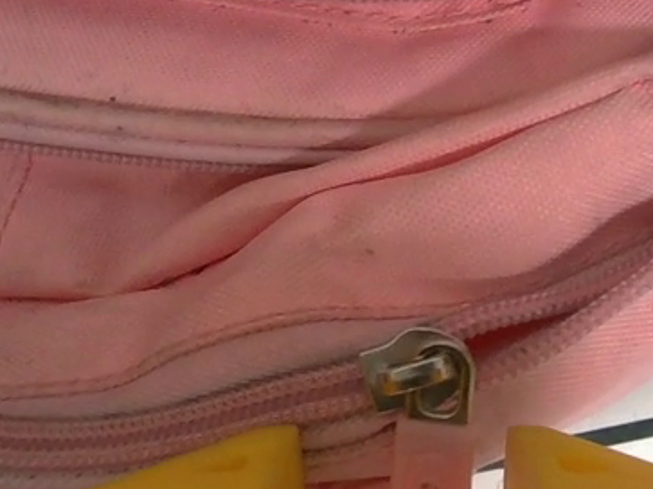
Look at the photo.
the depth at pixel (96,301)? About 11.5 cm.
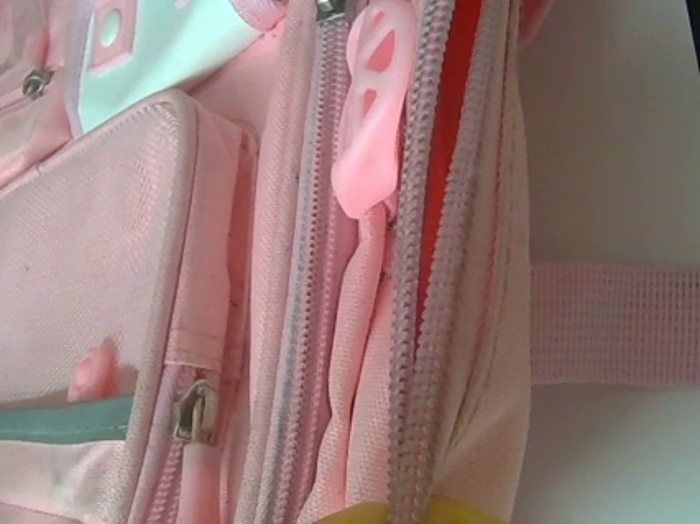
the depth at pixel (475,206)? About 9.1 cm.
